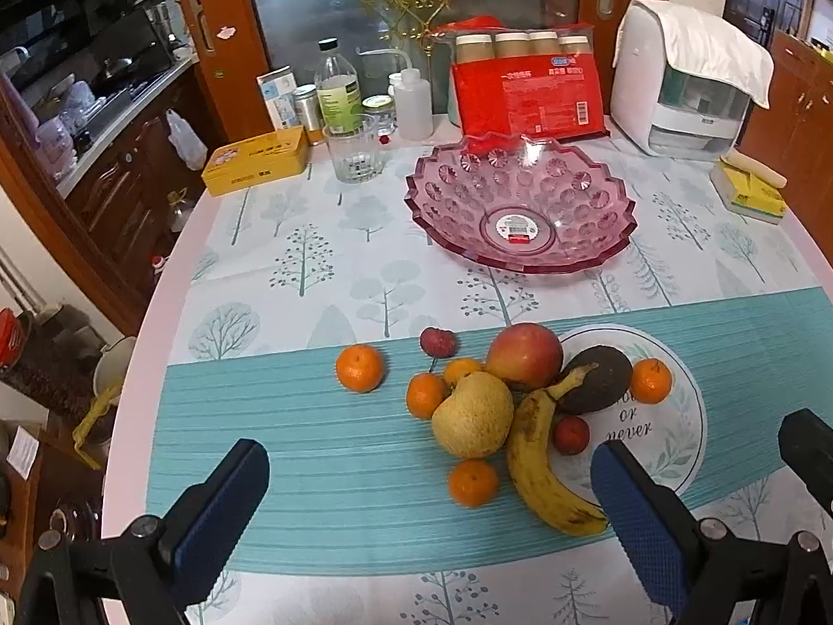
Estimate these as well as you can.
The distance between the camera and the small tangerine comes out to 0.291 meters.
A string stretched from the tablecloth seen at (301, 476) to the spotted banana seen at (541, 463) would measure 0.213 meters.
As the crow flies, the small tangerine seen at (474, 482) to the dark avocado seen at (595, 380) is 0.134 meters.
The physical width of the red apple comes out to 0.065 meters.
